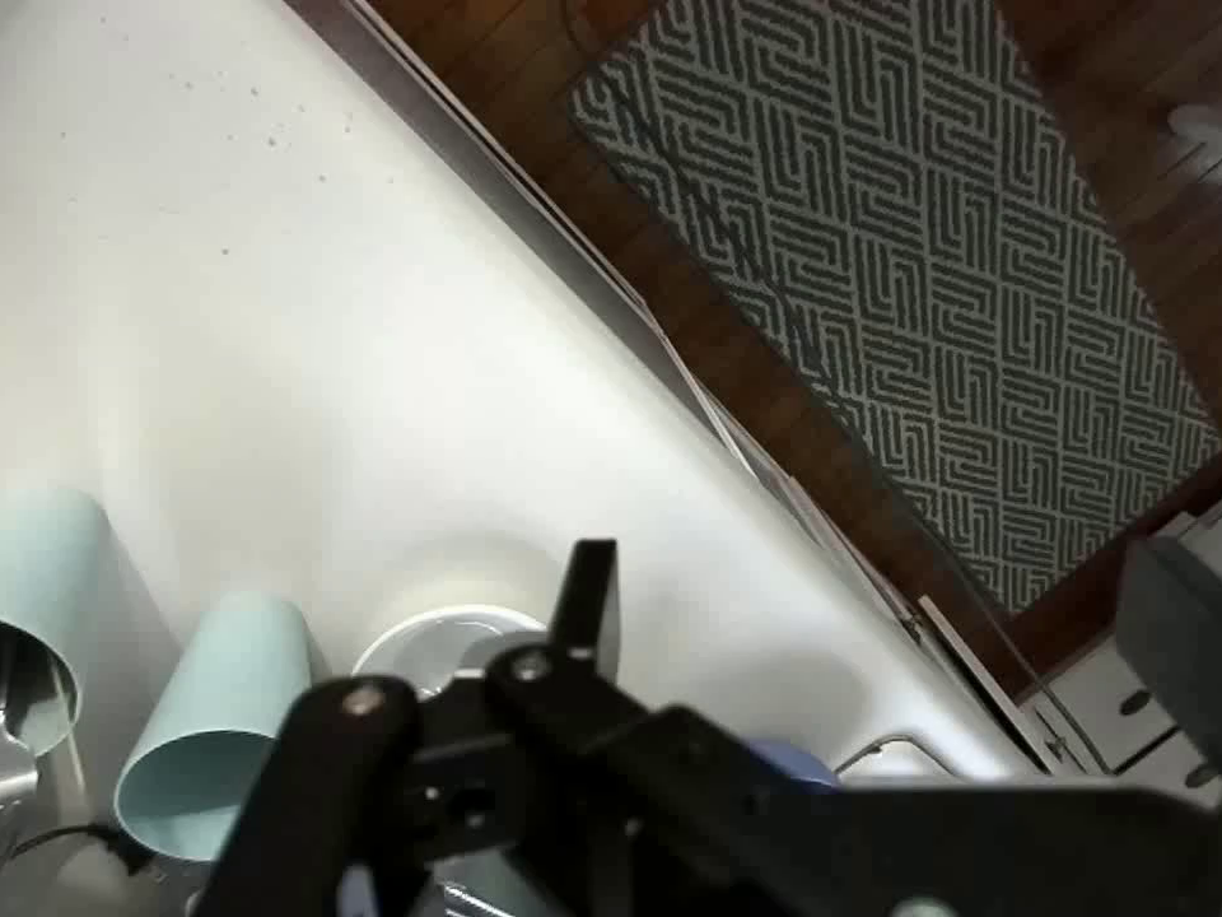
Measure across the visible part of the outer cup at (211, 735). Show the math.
Physical span ≈ 14.0 cm
Edges: (152, 848), (282, 600)
Span in the image = √((282 − 152)² + (848 − 600)²) = 280 px
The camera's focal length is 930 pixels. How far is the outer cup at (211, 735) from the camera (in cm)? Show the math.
Depth = focal length × physical span / span in the image = 930 × 14.0 / 280 = 46.5 cm
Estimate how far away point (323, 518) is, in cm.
52.7
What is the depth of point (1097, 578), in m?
2.095
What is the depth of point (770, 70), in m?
1.384
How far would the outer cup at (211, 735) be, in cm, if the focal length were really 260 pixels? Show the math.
Depth = focal length × physical span / span in the image = 260 × 14.0 / 280 = 13.0 cm
